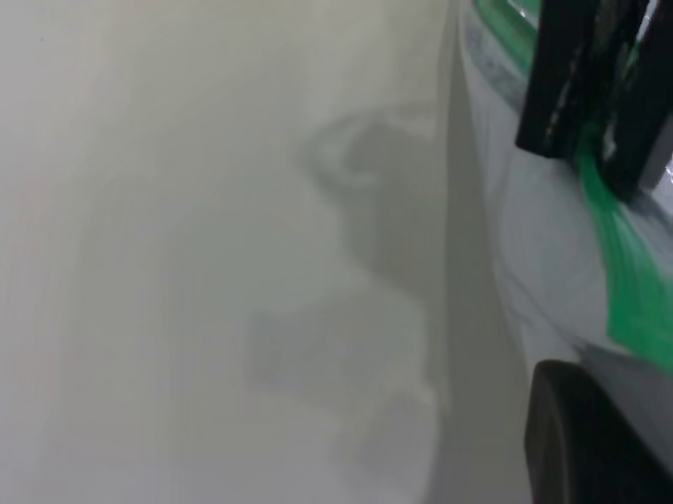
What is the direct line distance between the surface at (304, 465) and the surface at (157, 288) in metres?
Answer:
0.097
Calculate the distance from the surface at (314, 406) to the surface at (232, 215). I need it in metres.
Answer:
0.089
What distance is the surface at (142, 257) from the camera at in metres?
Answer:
0.276
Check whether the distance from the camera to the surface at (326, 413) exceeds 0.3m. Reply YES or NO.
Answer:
NO
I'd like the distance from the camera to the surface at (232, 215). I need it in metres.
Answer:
0.274
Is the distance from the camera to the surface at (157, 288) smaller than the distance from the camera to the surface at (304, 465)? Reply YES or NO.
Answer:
NO
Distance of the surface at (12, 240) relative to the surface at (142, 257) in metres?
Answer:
0.060
